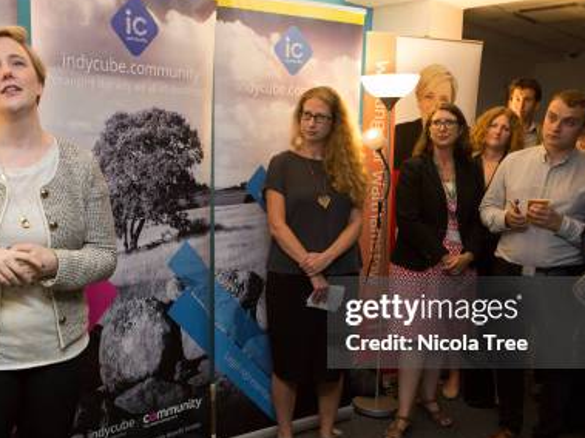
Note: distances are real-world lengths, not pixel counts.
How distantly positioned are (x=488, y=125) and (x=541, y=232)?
90cm

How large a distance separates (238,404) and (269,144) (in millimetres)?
1288

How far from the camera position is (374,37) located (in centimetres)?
405

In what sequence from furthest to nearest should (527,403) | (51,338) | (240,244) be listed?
(527,403) → (240,244) → (51,338)

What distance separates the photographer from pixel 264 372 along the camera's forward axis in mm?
3059

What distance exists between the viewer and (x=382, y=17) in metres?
4.81

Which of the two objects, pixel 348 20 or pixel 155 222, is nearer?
pixel 155 222

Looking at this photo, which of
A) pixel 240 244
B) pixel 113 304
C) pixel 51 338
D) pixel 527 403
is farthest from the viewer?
pixel 527 403

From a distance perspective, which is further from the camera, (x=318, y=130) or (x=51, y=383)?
(x=318, y=130)

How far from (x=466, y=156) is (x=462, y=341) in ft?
3.46

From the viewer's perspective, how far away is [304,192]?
273 cm

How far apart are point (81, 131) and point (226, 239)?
890 millimetres

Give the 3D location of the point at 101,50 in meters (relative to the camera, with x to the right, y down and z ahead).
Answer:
(-0.73, -0.64, 2.27)

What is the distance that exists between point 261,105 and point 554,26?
5.47m

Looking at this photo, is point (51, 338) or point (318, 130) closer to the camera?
point (51, 338)

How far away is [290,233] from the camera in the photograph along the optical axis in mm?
2700

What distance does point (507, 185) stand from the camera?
3016mm

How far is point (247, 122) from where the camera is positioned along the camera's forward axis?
2.89 m

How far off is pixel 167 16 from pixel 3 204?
4.12ft

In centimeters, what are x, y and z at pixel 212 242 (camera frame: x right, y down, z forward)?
(-38, 11, 284)

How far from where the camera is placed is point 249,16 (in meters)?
2.85

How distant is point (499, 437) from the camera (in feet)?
10.2

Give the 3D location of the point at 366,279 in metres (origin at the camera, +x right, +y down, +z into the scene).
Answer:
(0.41, 0.34, 3.51)
